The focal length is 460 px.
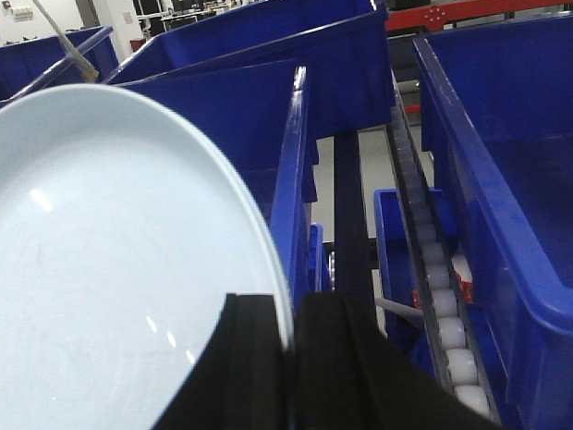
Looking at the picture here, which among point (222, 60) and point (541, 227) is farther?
point (222, 60)

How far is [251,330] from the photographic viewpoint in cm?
9.6

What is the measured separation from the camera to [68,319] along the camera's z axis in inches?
6.71

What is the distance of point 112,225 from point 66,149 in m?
0.034

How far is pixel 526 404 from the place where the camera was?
330 millimetres

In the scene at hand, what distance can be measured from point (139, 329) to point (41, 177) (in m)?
0.071

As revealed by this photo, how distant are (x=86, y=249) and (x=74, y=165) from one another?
32mm

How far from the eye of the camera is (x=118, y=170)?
0.553 ft

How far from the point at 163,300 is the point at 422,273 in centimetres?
39.3

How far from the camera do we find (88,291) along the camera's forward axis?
16.9 centimetres

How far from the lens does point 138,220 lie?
0.166 m

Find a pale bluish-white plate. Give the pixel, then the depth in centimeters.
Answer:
[111,271], 16.7 centimeters

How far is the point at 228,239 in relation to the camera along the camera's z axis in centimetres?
14.9

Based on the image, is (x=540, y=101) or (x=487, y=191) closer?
(x=487, y=191)

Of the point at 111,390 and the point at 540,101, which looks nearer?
the point at 111,390

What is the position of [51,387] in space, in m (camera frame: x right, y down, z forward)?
(-0.083, 0.061, 0.165)

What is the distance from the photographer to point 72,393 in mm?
163

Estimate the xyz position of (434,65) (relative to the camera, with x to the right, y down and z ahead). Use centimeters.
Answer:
(16.4, -16.6, 50.4)
